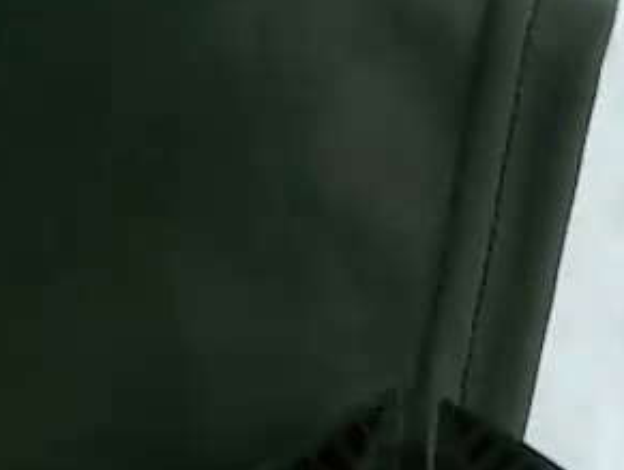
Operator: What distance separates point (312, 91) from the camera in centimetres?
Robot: 15.4
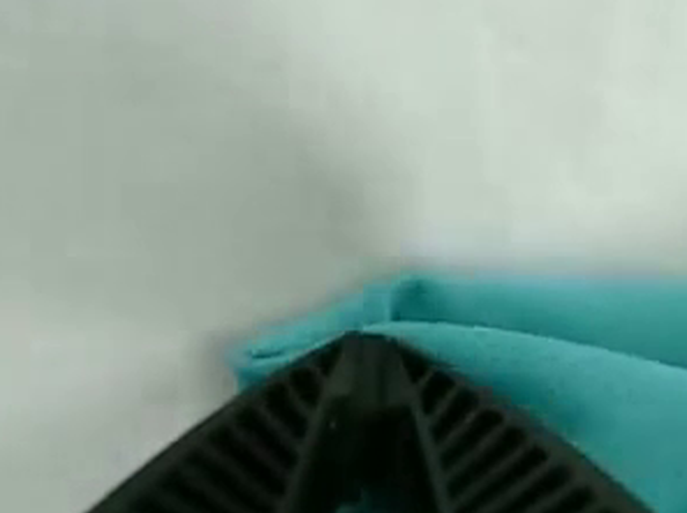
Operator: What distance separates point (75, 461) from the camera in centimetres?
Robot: 14.1
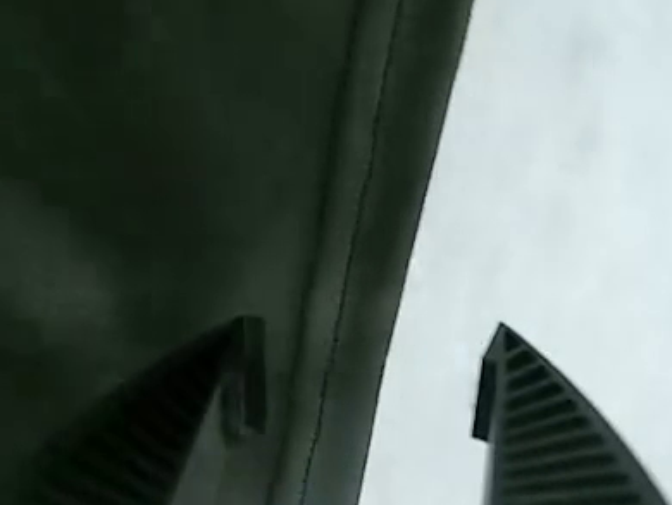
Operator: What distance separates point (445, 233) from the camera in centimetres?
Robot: 15.0
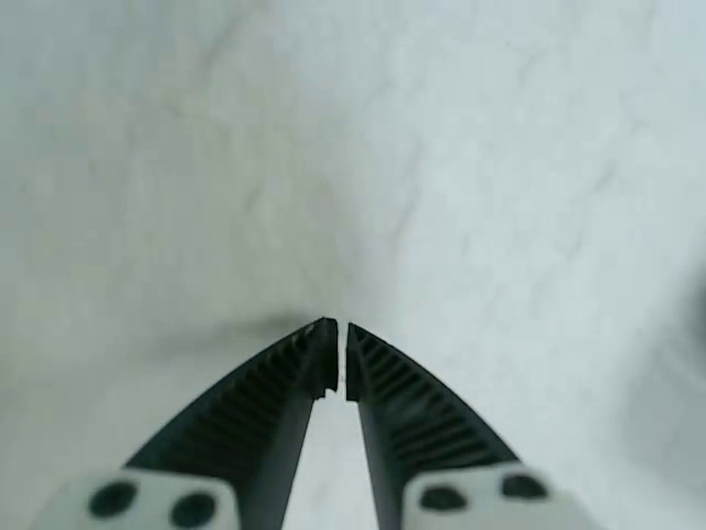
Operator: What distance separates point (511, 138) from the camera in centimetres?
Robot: 12.7
